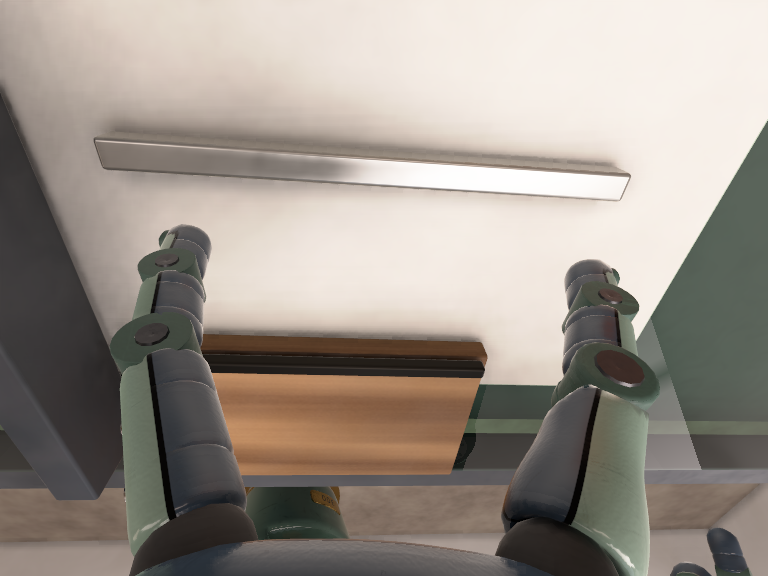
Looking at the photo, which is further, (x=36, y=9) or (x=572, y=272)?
(x=36, y=9)

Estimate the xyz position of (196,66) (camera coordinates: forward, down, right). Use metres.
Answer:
(0.139, -0.084, -0.071)

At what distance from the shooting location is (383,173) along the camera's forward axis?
0.498ft

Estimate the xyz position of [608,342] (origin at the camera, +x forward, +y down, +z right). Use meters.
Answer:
(0.065, 0.010, 0.040)

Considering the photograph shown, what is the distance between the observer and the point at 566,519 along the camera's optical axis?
4.0 cm

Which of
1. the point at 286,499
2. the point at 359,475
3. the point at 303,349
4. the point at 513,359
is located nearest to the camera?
the point at 303,349

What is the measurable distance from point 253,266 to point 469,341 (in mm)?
131

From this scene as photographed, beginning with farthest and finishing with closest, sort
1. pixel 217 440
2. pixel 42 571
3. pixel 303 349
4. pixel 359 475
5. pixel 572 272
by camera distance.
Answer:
1. pixel 42 571
2. pixel 359 475
3. pixel 303 349
4. pixel 572 272
5. pixel 217 440

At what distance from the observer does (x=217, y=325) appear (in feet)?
0.675

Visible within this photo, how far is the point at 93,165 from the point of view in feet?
0.513

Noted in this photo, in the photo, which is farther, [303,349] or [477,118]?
[303,349]

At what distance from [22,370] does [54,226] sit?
0.063 meters

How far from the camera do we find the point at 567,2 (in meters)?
0.134

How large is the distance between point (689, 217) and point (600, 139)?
0.070m

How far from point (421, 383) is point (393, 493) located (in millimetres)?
1904

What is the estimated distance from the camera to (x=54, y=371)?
0.552ft

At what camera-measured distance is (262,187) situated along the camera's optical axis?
165 mm

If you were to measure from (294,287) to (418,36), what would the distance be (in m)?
0.126

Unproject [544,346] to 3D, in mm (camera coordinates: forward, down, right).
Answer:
(228, 36, 100)

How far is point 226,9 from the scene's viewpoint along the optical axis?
0.428 feet

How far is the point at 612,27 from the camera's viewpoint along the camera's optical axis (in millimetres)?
139

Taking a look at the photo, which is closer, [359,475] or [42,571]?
[359,475]

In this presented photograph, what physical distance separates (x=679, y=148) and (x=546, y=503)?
190mm
